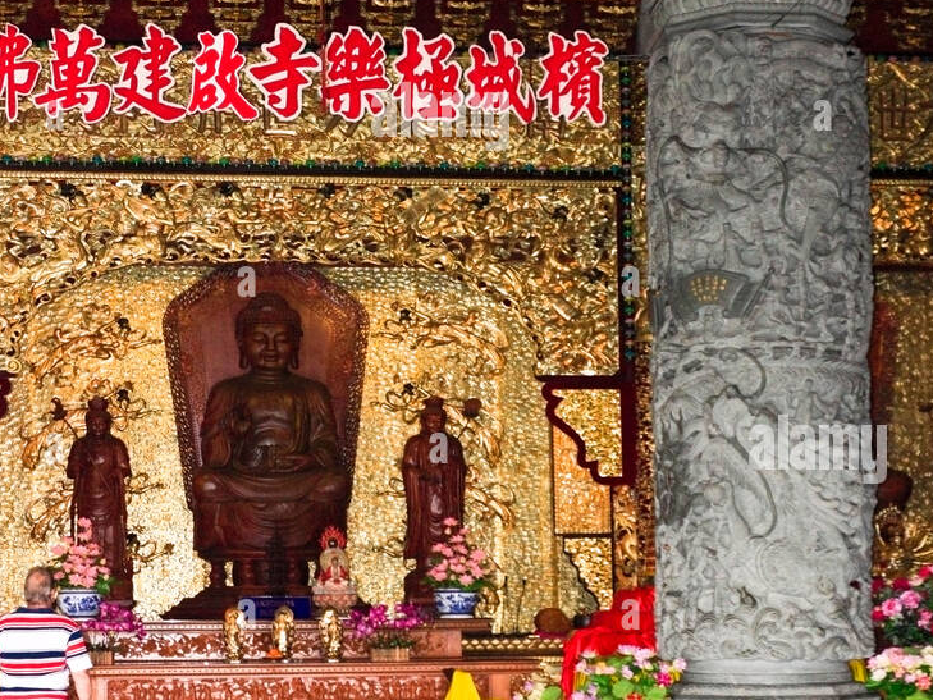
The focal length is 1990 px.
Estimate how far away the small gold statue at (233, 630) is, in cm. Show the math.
Edge pixels: (233, 605), (233, 663)
Real span ≈ 29.5 cm
Span in pixels = 663 - 605 = 58 px
Distance from the camera = focal length · real span / span in pixels = 1990 · 29.5 / 58 = 1012.2 cm
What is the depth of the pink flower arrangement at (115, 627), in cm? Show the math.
Edge pixels: (82, 624), (144, 624)
Real span ≈ 33.1 cm
Span in pixels = 144 - 82 = 62 px
Distance from the camera = focal length · real span / span in pixels = 1990 · 33.1 / 62 = 1062.4 cm
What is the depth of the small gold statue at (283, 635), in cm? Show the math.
Edge pixels: (284, 604), (281, 660)
Real span ≈ 29.0 cm
Span in pixels = √((284 - 281)² + (660 - 604)²) = 56 px
Distance from the camera = focal length · real span / span in pixels = 1990 · 29.0 / 56 = 1030.5 cm
